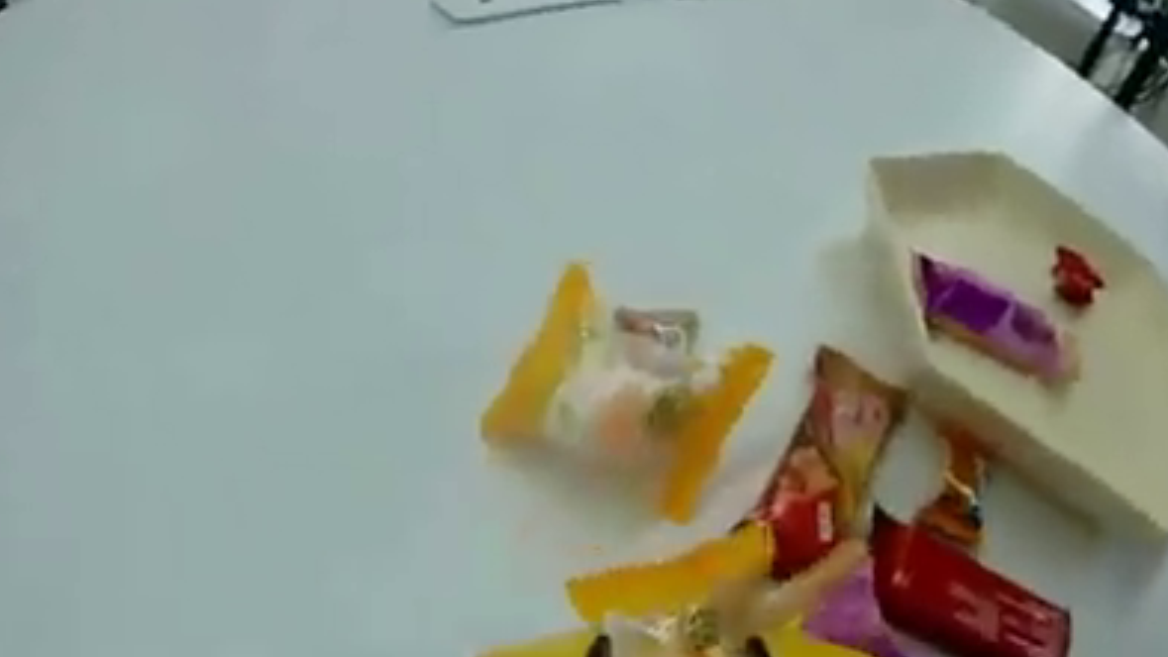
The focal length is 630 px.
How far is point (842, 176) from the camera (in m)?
0.30
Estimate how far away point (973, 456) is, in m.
0.19
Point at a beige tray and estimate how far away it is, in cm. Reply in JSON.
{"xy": [1127, 441], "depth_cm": 22.8}
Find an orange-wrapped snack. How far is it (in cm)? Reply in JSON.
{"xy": [610, 387], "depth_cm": 15.5}
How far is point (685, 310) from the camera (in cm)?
21.8
